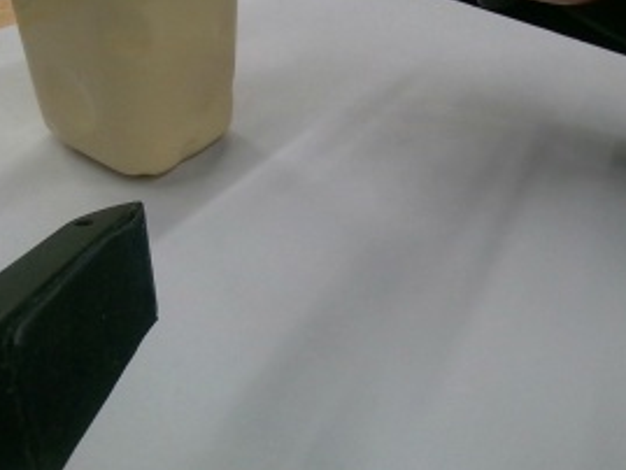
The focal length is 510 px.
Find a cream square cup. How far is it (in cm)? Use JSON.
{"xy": [124, 1], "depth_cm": 20.4}
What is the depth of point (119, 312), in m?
0.080
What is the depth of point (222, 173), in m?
0.288
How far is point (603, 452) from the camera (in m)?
0.199
